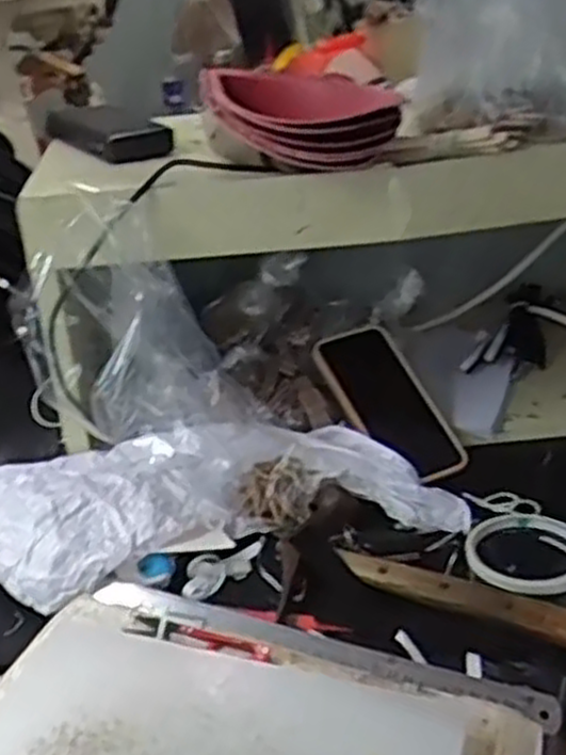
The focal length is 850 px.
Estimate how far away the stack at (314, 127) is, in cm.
71.8
